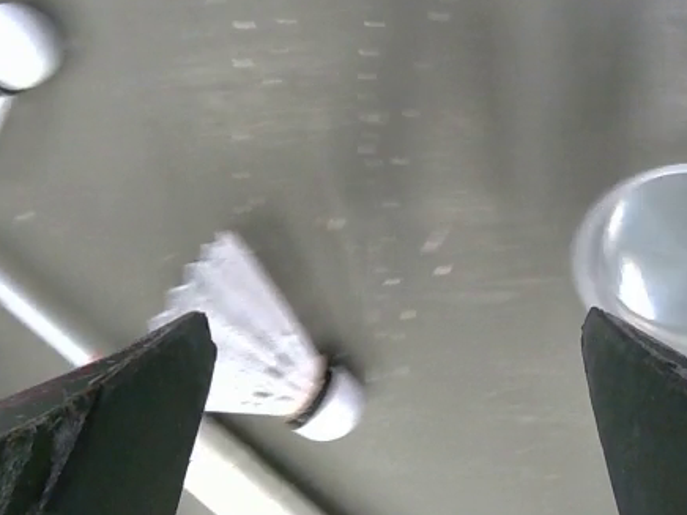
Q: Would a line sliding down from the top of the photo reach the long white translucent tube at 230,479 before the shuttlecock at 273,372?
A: no
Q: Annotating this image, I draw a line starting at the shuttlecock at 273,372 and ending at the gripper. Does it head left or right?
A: right
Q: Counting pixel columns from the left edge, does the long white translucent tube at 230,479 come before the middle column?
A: yes
